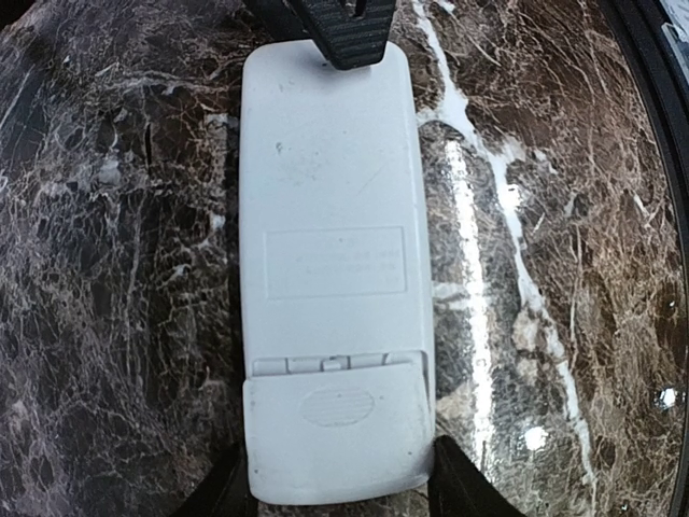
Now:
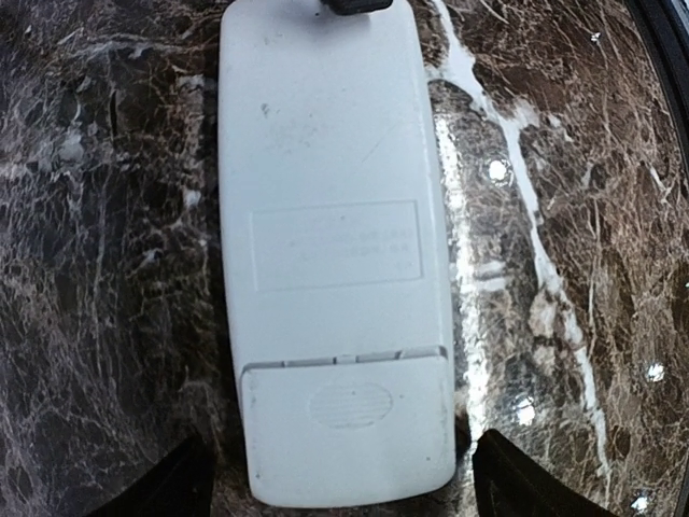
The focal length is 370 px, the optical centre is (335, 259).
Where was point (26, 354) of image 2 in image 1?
[59, 353]
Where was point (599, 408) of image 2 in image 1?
[582, 418]
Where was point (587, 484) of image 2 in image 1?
[572, 491]
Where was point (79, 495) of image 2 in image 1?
[98, 484]
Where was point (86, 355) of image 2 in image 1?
[117, 355]
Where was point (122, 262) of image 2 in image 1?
[154, 274]
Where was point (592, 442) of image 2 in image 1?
[576, 450]
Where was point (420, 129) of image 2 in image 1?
[409, 166]
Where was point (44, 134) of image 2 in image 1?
[83, 157]
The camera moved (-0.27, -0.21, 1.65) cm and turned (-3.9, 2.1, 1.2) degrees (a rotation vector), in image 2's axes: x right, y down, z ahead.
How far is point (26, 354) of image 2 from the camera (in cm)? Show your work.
Match in image 1: (59, 353)
Lens distortion: too large to triangulate
Depth: about 9.4 cm
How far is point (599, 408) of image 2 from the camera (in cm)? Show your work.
Match in image 1: (582, 418)
Lens distortion: too large to triangulate
Depth: about 10.2 cm
